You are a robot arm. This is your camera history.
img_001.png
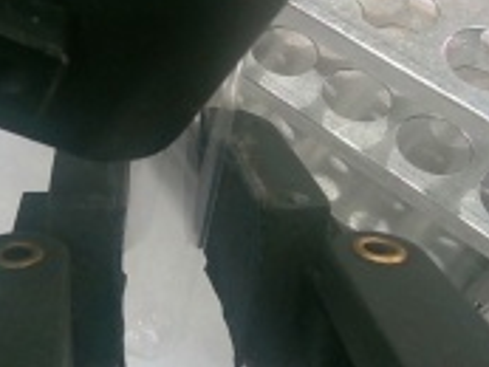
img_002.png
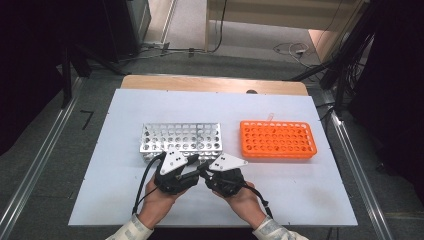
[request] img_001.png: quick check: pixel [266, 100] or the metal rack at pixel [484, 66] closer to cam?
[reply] metal rack at pixel [484, 66]
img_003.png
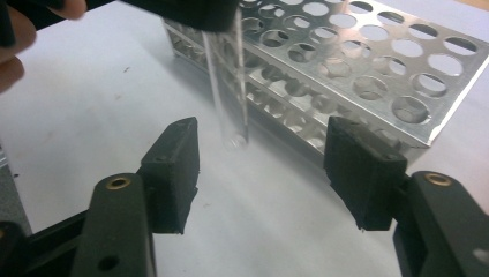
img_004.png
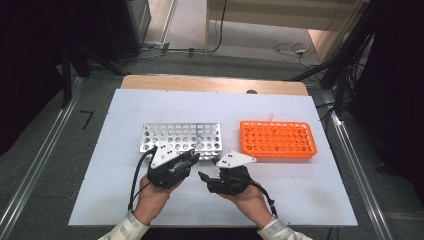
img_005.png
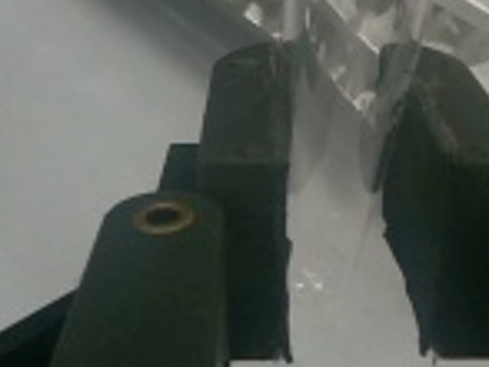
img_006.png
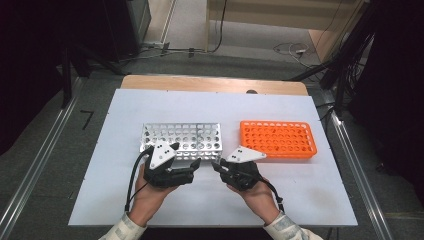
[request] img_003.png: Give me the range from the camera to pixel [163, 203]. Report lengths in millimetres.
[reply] 78
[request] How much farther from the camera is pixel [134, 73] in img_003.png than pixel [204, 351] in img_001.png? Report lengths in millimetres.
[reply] 94
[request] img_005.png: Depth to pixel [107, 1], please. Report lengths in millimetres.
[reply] 243
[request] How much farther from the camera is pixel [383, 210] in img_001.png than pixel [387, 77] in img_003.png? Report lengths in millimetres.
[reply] 33
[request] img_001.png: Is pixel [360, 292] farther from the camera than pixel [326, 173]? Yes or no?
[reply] no
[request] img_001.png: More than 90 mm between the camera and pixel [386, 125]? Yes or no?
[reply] yes
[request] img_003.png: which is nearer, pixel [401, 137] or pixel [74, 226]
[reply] pixel [74, 226]
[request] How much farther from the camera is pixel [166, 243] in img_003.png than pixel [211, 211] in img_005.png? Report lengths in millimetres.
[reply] 93
